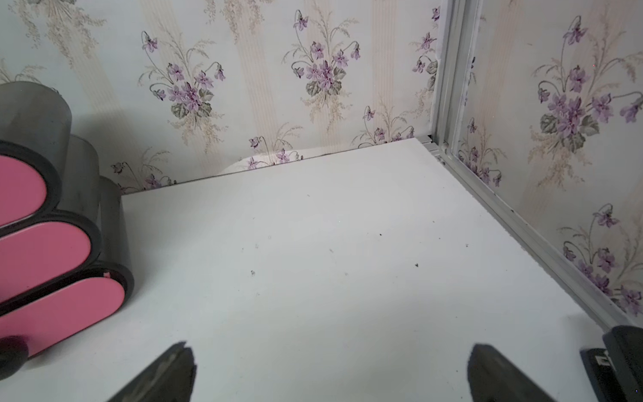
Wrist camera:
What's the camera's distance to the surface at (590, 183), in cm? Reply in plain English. Relative to the camera, the surface at (590, 183) sits at a depth of 31.3 centimetres.
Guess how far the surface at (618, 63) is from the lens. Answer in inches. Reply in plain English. The surface at (618, 63) is at a depth of 10.6 inches.
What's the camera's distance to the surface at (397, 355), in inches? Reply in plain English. The surface at (397, 355) has a depth from the camera of 9.7 inches.
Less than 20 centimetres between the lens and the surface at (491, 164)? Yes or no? No.
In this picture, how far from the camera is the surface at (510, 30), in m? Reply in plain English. The surface at (510, 30) lies at roughly 0.387 metres from the camera.
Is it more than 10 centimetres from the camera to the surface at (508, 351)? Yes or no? Yes.
